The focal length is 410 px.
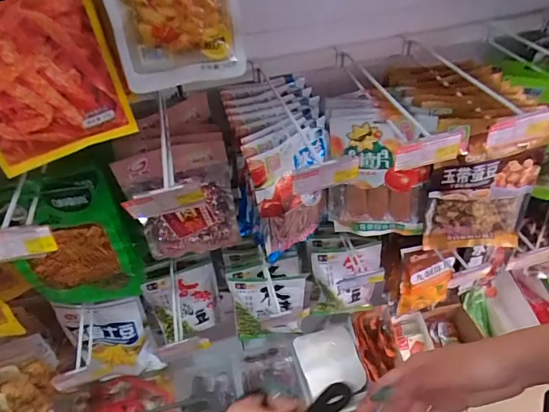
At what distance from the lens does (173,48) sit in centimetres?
42.8

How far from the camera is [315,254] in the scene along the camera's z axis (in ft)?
2.794

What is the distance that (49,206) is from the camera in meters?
0.571

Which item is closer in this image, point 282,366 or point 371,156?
point 371,156

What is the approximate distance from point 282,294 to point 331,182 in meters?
0.372

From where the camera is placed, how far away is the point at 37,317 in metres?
0.867

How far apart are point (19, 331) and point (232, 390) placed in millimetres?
524

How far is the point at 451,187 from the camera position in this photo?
25.56 inches

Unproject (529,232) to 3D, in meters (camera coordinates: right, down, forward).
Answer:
(0.568, 0.060, 0.921)

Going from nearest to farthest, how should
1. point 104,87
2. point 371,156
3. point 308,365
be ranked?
point 104,87 → point 371,156 → point 308,365

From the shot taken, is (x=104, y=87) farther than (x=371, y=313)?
No

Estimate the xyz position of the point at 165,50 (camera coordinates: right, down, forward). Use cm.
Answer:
(-11.3, -16.1, 42.9)

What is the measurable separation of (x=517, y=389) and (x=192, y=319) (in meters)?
0.691

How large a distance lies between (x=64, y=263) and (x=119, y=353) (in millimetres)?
335

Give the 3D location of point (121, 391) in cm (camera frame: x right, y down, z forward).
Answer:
(-37.9, 46.1, 103.2)

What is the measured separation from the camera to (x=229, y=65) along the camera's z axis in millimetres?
453

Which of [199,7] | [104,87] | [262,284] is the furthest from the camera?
[262,284]

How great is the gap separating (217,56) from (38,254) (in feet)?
1.003

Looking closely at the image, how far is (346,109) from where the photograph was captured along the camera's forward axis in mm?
608

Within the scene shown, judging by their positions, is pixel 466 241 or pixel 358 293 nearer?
pixel 466 241

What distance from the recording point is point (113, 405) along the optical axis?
1030 millimetres

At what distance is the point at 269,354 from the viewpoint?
105.2 centimetres

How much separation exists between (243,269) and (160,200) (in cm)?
38.3
